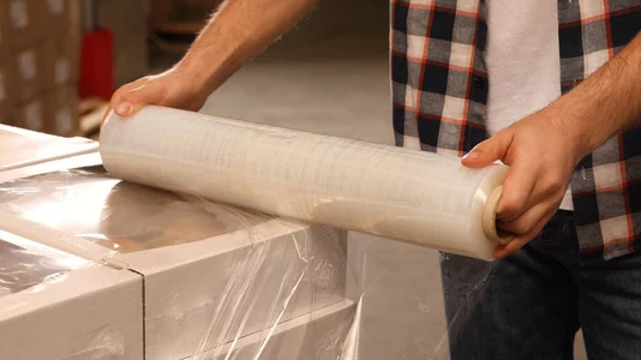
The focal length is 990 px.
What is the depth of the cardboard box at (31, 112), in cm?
365.2
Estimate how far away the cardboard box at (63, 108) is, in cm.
385.0
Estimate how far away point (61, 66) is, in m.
3.762
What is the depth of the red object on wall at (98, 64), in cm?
499.2
